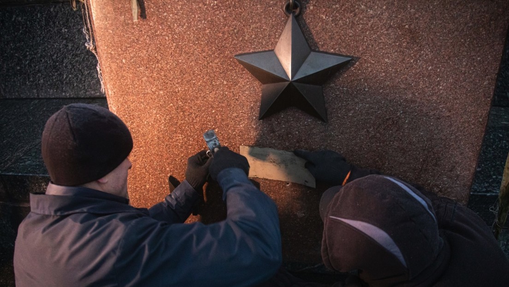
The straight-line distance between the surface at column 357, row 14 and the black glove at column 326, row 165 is 45.4 centimeters.
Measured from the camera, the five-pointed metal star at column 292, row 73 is 117.4 centimeters away.
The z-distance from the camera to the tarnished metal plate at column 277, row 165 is 133.2 centimeters.
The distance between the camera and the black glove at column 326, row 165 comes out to 123.5 centimeters.
